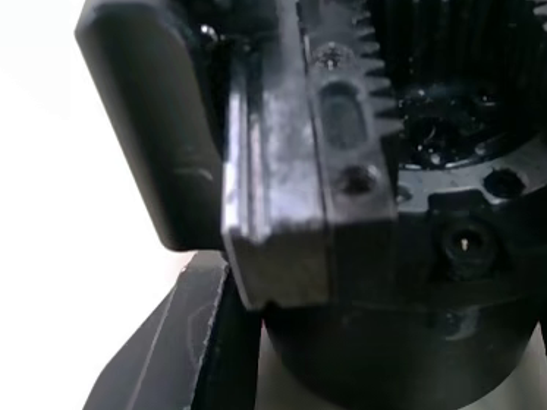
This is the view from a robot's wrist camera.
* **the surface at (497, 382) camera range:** 8.8 cm.
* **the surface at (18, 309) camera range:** 11.1 cm.
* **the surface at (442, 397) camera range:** 7.9 cm.
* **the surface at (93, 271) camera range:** 11.5 cm.
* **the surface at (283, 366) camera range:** 9.6 cm.
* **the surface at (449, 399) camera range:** 8.1 cm.
